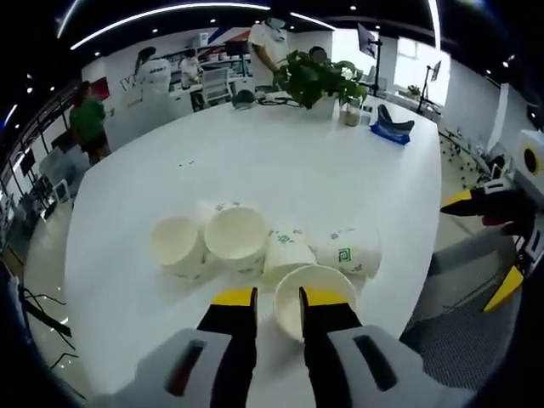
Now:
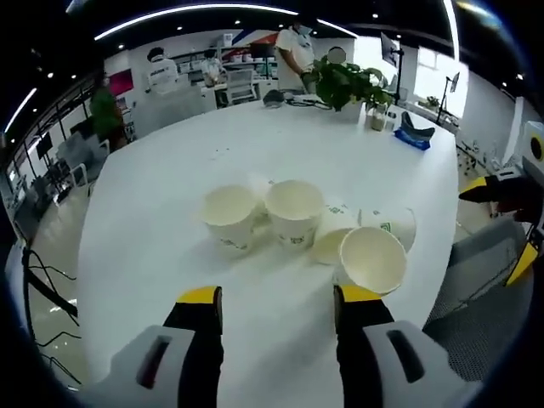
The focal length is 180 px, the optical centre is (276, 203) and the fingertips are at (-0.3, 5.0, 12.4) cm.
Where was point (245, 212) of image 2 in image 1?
[189, 248]
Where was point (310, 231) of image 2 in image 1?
[258, 262]
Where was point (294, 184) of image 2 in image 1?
[235, 214]
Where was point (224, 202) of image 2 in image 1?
[170, 237]
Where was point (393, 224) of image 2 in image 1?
[354, 250]
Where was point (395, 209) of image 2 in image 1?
[363, 225]
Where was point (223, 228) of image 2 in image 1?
[168, 265]
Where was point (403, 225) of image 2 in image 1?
[366, 250]
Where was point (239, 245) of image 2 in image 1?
[191, 275]
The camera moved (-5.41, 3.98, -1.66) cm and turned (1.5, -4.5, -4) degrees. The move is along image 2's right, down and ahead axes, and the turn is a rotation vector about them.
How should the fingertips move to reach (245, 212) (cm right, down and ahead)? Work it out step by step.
In image 1: (189, 248)
Lens distortion: too large to triangulate
Depth by eye ≈ 20.2 cm
Right of the camera = (x - centre x) · depth / focal length = (245 - 276) · 20.2 / 180 = -3.5 cm
Down from the camera = (y - centre y) · depth / focal length = (212 - 203) · 20.2 / 180 = 1.0 cm
From the fingertips = (right, down, depth) - fingertips = (-3.5, 1.0, 20.2) - (-0.3, 5.0, 12.4) = (-3.2, -4.0, 7.8) cm
Between the fingers? no
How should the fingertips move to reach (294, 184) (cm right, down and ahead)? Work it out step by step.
In image 1: (235, 214)
Lens distortion: small
Without the rotation = (235, 214) rotated by (-1.5, 4.5, 4) degrees = (249, 216)
Disparity in x = 249 - 294 = -45 px
Pixels from centre = 249 - 276 = -27 px
Depth = (focal length · move right - pixels from centre · move ahead) / disparity = (180 · (-5.41) - (-27) · (-1.66)) / (-45) = (-973.8 - 44.82) / (-45) = -1018.62 / (-45) = 22.6 cm
Right of the camera = (x - centre x) · depth / focal length = (294 - 276) · 22.6 / 180 = 2.3 cm
Down from the camera = (y - centre y) · depth / focal length = (184 - 203) · 22.6 / 180 = -2.4 cm
From the fingertips = (right, down, depth) - fingertips = (2.3, -2.4, 22.6) - (-0.3, 5.0, 12.4) = (2.6, -7.4, 10.2) cm
Between the fingers? no
